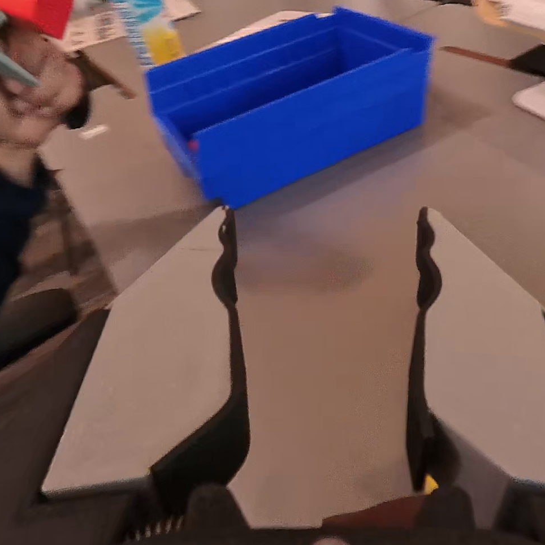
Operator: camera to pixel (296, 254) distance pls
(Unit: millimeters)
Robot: That's 428 mm.
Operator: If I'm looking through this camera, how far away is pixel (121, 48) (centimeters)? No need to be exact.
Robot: 104 cm or so.
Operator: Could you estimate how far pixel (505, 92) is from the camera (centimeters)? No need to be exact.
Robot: 54 cm or so.
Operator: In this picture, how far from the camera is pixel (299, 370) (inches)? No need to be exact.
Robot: Roughly 13 in.
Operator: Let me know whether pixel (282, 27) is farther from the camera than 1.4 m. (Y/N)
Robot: N
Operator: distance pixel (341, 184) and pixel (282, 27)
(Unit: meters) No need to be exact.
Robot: About 0.26 m, straight-line.
